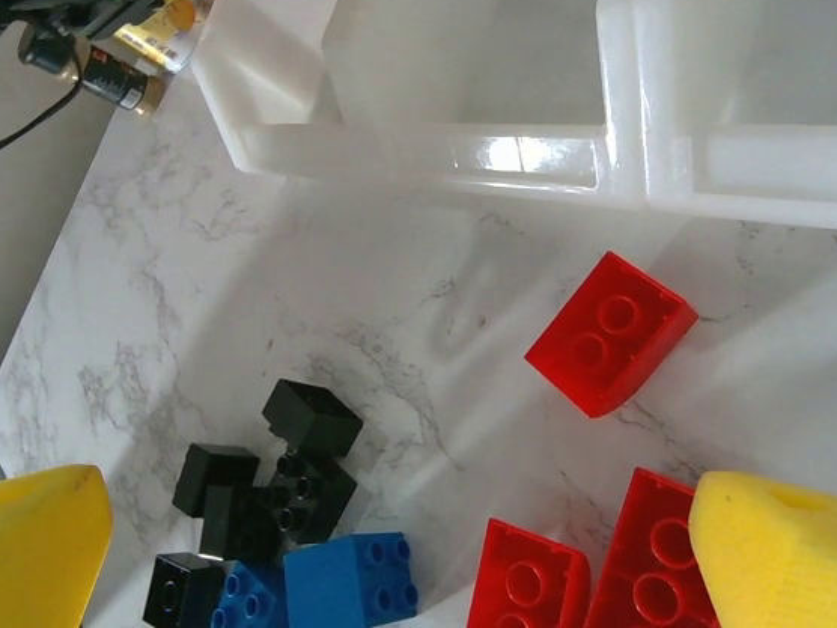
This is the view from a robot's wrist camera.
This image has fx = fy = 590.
If a printed copy of the photo were rotated by 180 degrees once, where would the small blue brick at (255,597) be, right or left? Format: JSON
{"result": "right"}
Judging by the camera image, is 'the gripper is not to the left of the small blue brick at (255,597)' true or false? Format: JSON
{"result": "true"}
